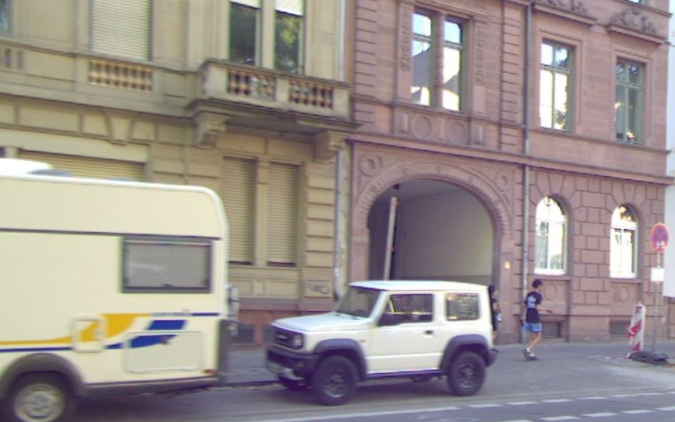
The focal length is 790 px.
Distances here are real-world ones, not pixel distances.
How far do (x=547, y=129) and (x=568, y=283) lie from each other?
3900mm

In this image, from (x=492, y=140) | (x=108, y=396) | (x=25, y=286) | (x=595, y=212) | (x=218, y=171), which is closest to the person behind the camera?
(x=25, y=286)

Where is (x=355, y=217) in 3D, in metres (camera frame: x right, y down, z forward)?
(0.44, 0.15, 17.79)

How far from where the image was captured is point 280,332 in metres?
11.9

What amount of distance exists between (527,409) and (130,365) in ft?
16.4

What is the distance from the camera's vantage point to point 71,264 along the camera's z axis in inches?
375

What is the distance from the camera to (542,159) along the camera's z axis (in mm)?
19825

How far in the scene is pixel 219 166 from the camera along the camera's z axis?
55.9 feet

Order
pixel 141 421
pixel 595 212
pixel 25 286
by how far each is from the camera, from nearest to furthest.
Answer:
pixel 25 286, pixel 141 421, pixel 595 212

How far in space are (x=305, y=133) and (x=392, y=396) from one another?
7293 millimetres

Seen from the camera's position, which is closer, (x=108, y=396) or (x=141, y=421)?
(x=141, y=421)

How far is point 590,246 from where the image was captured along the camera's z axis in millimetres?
20615

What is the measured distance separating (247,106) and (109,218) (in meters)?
6.57

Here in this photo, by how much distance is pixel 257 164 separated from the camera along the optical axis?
672 inches

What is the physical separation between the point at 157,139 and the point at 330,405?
288 inches

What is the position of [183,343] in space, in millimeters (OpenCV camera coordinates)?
(-1820, 1555, 9946)

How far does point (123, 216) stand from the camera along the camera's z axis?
9713mm

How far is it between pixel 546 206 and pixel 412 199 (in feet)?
14.6

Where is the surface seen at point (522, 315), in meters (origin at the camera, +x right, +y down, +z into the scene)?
(3.91, 2.11, 16.34)

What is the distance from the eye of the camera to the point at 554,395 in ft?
38.9

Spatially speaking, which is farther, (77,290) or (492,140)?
(492,140)

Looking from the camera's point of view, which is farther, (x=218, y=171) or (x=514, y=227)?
(x=514, y=227)

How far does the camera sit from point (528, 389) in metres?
12.5
